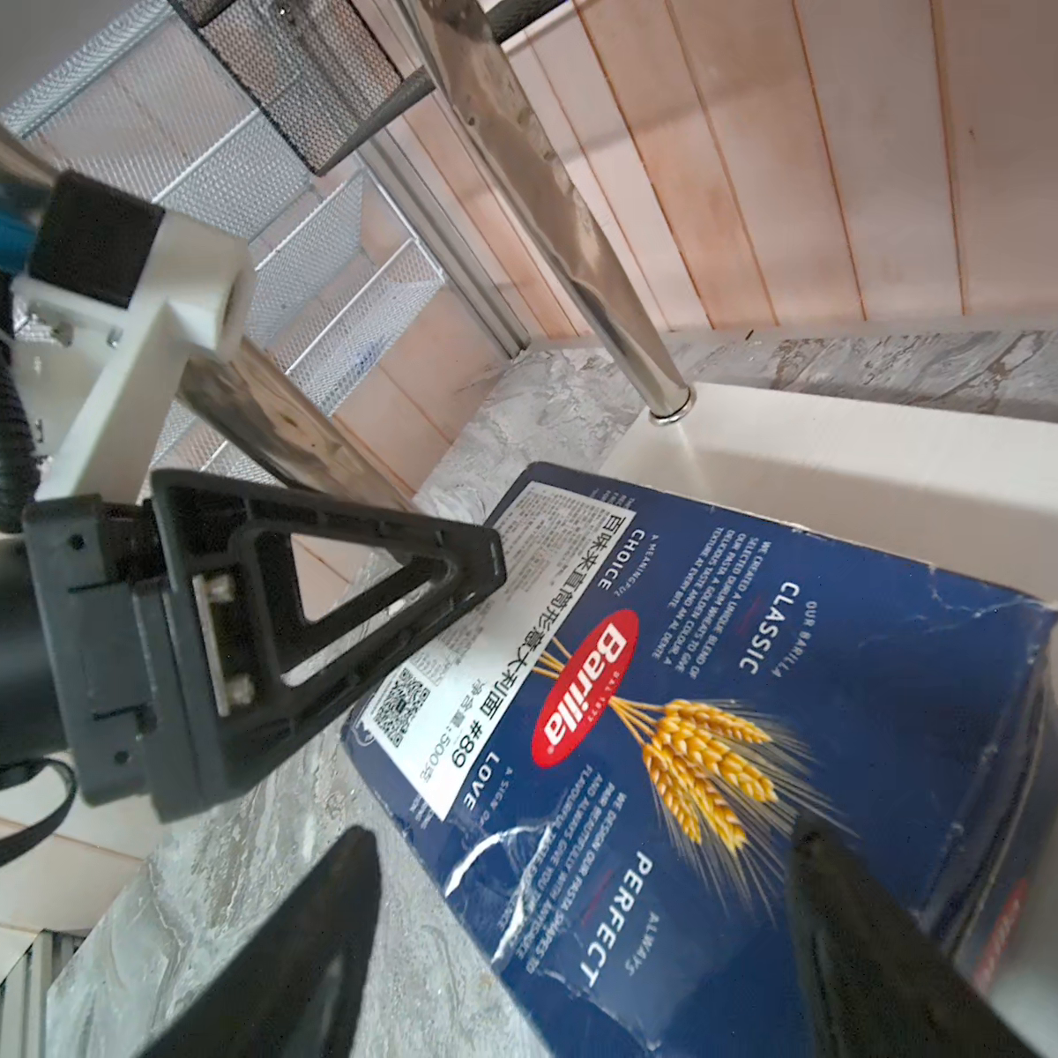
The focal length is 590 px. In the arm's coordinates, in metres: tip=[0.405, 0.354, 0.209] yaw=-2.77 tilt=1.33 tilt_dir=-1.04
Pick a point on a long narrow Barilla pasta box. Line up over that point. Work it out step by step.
Long narrow Barilla pasta box: pixel (711, 674)
Going straight down, the gripper lands at: (713, 942)
Gap right in the image ≈ 0.012 m
Gap up in the image ≈ 0.056 m
Image right, in the arm's axes = (cos(yaw), sin(yaw)) = (cos(-2.77), sin(-2.77)) = (-0.932, -0.363)
Image up, in the arm's axes = (-sin(yaw), cos(yaw)) = (0.363, -0.932)
Move = gap right × image right + gap up × image up = 0.012 × (-0.932, -0.363) + 0.056 × (0.363, -0.932) = (0.009, -0.057) m
Target = tip + move = (0.405, 0.354) + (0.009, -0.057) = (0.414, 0.297) m
Length of the move = √(0.009² + (-0.057)²) = 0.058 m
Lined up to begin with (within 0.02 m)? 0.058 ≥ 0.02, so no
